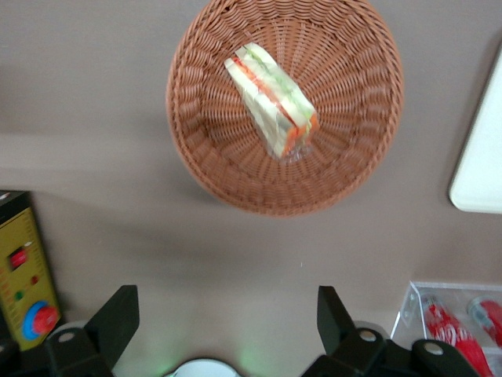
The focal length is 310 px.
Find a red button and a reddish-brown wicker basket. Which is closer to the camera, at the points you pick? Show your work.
Red button: at (34, 280), depth ≈ 48.7 cm
Reddish-brown wicker basket: at (353, 118), depth ≈ 42.0 cm
Depths: 42.0 < 48.7
Closer to the camera: reddish-brown wicker basket
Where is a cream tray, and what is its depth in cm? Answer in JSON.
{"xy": [482, 173], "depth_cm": 46.4}
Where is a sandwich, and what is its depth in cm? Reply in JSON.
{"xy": [271, 110], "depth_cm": 32.0}
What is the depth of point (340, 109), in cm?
41.6
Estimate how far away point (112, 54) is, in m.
0.401
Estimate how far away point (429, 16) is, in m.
0.385
